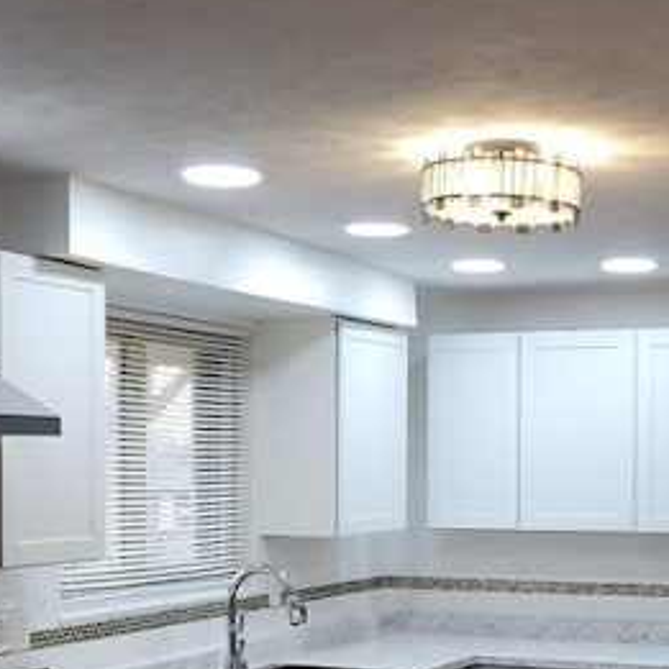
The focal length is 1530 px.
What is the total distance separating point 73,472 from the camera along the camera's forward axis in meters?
3.92

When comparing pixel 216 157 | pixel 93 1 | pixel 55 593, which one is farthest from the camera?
pixel 55 593

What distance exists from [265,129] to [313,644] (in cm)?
280

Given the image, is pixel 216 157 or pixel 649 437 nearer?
pixel 216 157

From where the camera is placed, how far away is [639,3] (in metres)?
2.43

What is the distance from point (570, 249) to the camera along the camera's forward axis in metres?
4.99

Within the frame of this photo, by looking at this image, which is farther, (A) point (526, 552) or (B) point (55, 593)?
(A) point (526, 552)

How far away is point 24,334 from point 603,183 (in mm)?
1477

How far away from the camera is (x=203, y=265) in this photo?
445 centimetres

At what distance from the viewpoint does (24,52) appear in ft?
9.17

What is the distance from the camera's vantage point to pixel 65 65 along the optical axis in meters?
2.87

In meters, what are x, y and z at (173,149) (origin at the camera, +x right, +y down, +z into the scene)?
(-0.36, -0.41, 3.57)

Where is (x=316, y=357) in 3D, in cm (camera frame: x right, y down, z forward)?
(-6, 8, 545)

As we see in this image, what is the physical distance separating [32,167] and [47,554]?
95 centimetres

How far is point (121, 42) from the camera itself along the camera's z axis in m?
2.72

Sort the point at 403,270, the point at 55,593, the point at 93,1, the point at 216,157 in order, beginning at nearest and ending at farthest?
the point at 93,1 < the point at 216,157 < the point at 55,593 < the point at 403,270

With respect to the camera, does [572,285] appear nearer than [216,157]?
No

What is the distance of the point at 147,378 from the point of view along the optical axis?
5043 mm

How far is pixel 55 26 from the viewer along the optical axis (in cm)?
263

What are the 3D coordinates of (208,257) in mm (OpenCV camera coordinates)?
(-356, -215, 4468)

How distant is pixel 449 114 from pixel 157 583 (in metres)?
2.33

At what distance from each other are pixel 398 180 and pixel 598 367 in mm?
2120

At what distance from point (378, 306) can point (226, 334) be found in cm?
55
